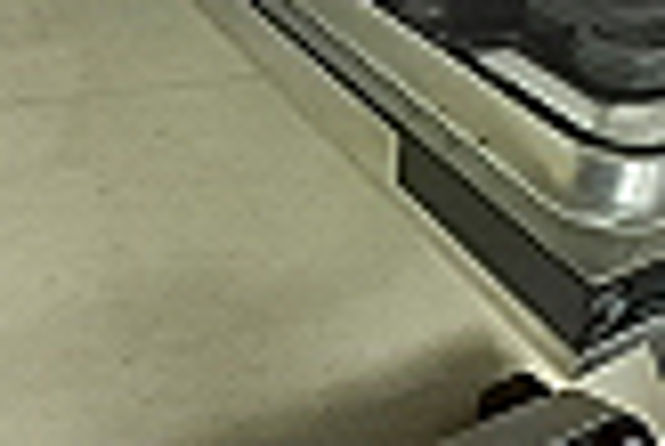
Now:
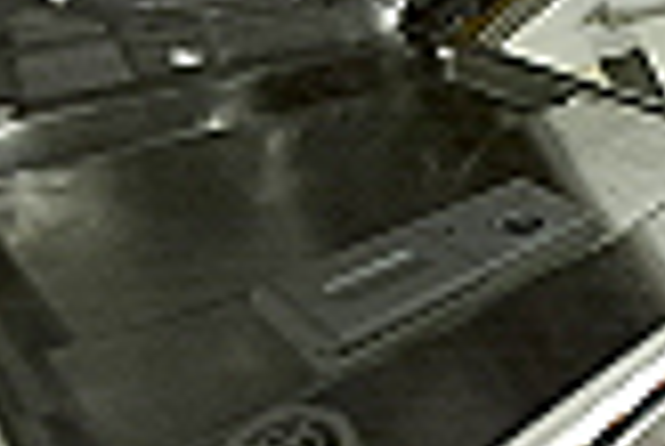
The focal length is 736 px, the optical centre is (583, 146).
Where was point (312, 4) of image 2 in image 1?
out of view
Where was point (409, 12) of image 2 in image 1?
out of view
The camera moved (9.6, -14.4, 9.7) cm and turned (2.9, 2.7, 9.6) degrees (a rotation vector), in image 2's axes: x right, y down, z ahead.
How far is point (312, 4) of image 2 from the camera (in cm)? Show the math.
In image 1: out of view, so can't triangulate
Estimated depth ≈ 84.3 cm
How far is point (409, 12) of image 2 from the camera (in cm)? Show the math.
In image 1: out of view, so can't triangulate
Estimated depth ≈ 89.2 cm
